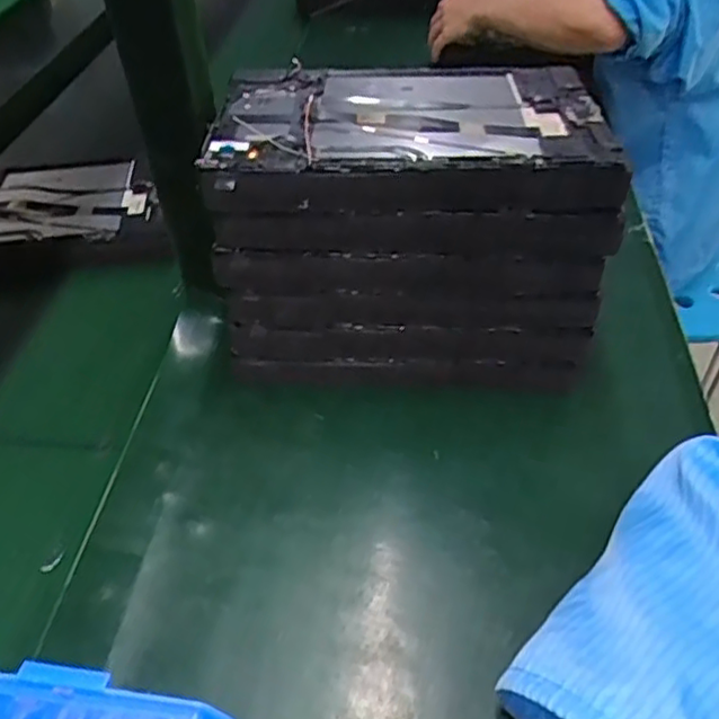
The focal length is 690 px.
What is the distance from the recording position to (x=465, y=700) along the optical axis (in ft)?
1.13

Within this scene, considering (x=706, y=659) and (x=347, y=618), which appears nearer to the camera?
(x=706, y=659)

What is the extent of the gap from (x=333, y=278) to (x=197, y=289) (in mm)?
150

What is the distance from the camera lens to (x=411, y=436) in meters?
0.47

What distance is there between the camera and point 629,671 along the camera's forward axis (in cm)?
29.2

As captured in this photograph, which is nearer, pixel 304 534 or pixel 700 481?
pixel 700 481

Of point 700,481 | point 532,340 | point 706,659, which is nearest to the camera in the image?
point 706,659

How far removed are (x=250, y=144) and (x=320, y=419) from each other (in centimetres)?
18.7

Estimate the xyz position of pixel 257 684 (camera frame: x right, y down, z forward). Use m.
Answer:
(-0.052, 0.166, 0.353)

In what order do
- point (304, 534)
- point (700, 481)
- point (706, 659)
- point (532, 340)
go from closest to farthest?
1. point (706, 659)
2. point (700, 481)
3. point (304, 534)
4. point (532, 340)

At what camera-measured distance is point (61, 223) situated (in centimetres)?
64.1

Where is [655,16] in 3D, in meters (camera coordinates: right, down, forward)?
(0.308, -0.357, 0.719)

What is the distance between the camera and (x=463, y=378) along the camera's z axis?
48.1 cm

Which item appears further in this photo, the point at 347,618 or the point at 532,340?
the point at 532,340

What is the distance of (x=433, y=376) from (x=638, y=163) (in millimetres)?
479

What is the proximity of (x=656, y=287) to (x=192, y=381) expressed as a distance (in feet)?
1.25

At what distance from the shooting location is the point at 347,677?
0.35 meters

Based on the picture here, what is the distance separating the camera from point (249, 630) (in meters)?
0.37

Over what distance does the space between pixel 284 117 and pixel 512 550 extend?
309 mm

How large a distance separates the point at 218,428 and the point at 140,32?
256 millimetres

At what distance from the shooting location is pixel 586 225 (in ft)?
1.32

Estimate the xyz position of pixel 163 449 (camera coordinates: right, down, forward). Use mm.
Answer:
(-130, 59, 459)

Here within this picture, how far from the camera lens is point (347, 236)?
0.42 metres
